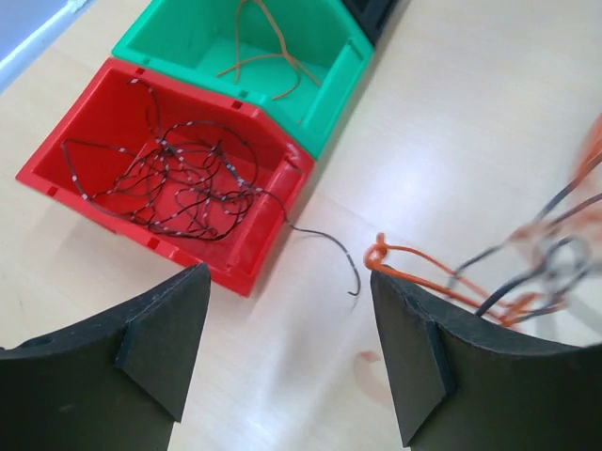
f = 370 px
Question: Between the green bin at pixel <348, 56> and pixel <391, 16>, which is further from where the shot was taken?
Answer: Pixel <391, 16>

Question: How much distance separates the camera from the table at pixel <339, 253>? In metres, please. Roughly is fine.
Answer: 0.30 m

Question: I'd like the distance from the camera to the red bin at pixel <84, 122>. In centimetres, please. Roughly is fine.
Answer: 28 cm

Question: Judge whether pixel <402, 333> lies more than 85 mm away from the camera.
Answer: Yes

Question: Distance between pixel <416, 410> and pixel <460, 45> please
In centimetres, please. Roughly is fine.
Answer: 36 cm

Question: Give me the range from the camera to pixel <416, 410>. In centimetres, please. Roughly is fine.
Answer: 10 cm

